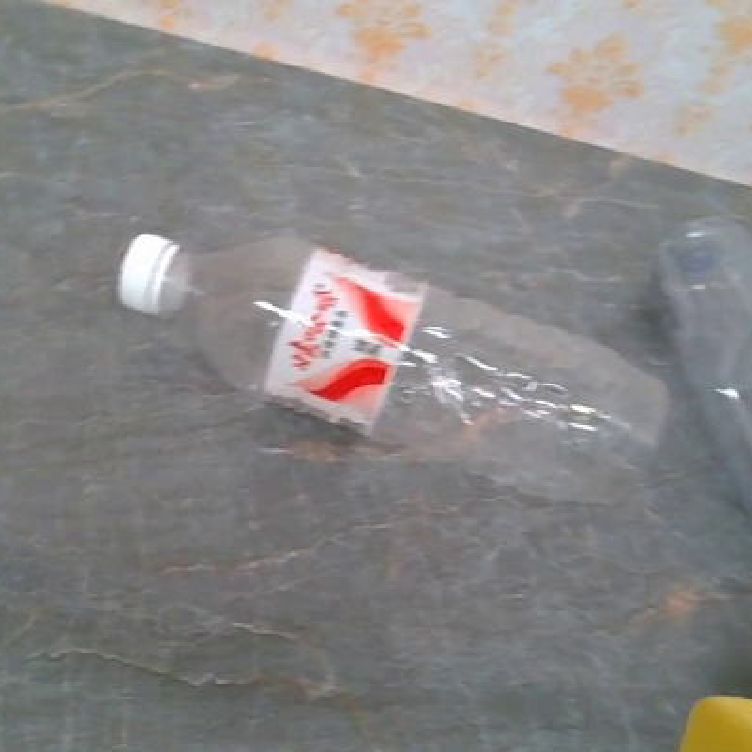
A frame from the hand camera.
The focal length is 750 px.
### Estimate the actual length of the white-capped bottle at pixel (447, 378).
22 cm

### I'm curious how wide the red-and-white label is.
5 cm

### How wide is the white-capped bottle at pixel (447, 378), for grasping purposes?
6 cm

